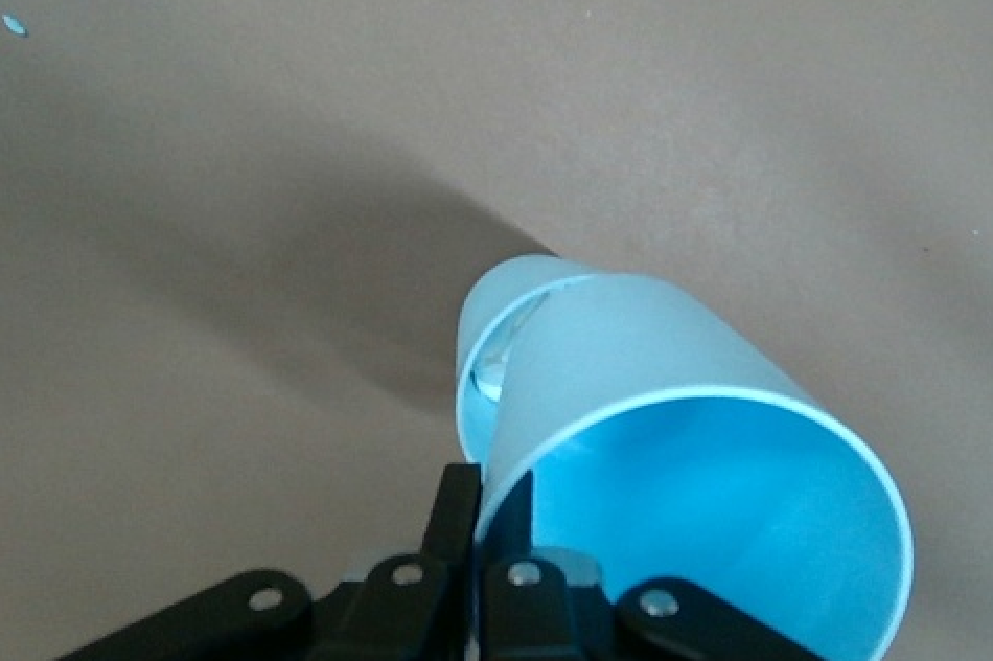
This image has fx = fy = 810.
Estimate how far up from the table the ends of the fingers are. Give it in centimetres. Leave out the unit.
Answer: 14.3
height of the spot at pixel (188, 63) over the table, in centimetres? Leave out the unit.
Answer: 0.0
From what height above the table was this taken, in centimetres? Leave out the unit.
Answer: 29.3
